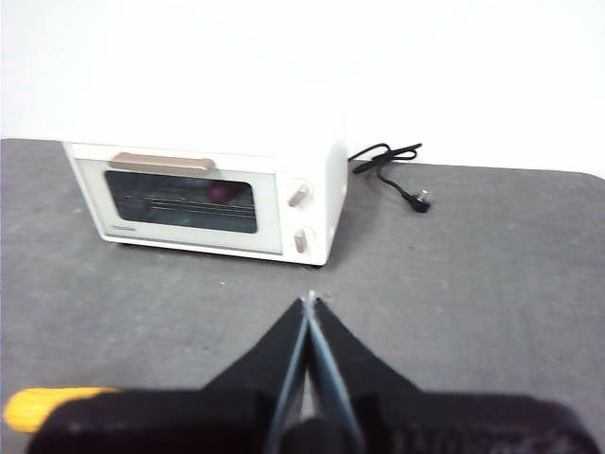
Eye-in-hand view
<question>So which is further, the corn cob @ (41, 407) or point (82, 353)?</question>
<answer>Point (82, 353)</answer>
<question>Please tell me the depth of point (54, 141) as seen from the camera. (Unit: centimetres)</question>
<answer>101.9 cm</answer>
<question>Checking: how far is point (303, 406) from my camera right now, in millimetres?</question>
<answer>467 mm</answer>
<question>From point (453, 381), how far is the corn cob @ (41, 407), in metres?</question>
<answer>0.439 m</answer>
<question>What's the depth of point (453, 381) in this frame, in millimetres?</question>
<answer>487 mm</answer>
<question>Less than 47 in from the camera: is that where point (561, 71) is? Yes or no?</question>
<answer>Yes</answer>
